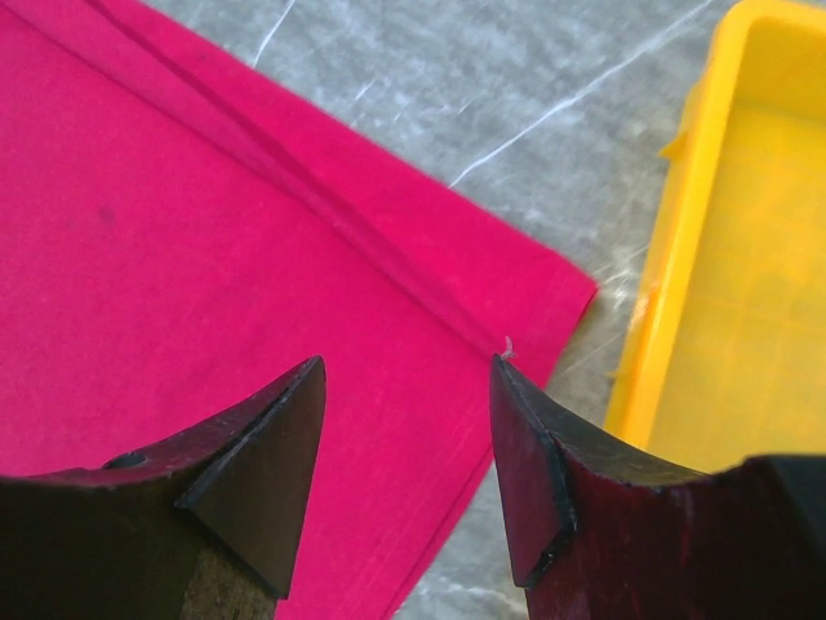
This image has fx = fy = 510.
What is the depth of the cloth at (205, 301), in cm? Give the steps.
True size ≈ 22.1 cm
Opposite edges: (113, 454), (320, 112)
Apparent size = sqrt((320 - 113)^2 + (454 - 112)^2) = 400 px
Depth = focal length * true size / apparent size = 510 * 22.1 / 400 = 28.2 cm
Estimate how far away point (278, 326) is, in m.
0.280
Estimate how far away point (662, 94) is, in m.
0.291
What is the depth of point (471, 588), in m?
0.273
